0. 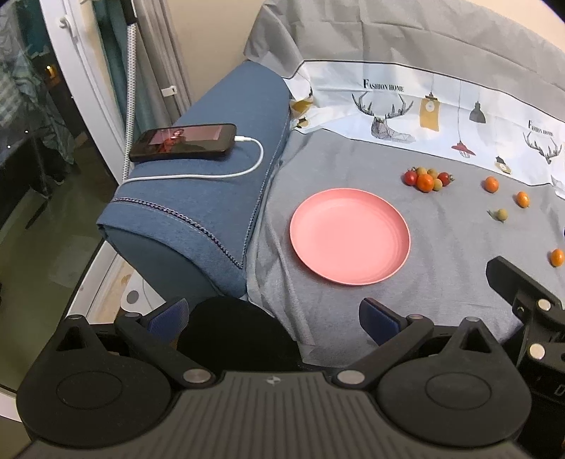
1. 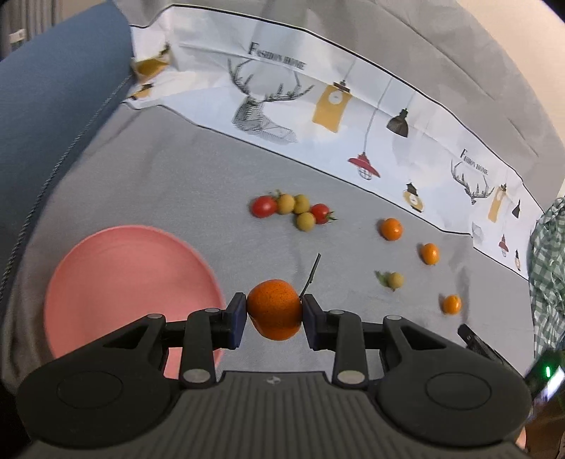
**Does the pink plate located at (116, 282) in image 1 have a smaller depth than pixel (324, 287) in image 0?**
Yes

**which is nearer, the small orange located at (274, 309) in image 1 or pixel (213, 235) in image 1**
The small orange located at (274, 309) in image 1

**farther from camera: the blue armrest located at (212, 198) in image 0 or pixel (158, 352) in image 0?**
The blue armrest located at (212, 198) in image 0

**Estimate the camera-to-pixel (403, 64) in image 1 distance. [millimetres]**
429 mm

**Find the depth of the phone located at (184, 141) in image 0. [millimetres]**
349 mm

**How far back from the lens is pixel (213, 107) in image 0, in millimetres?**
448 mm

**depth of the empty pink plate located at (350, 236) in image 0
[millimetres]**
424 mm

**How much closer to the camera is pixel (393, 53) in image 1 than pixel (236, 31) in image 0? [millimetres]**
331 mm

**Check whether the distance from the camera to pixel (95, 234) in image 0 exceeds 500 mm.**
Yes

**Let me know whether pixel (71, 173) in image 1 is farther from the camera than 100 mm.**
Yes

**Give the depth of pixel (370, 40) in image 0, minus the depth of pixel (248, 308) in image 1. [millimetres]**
402 mm

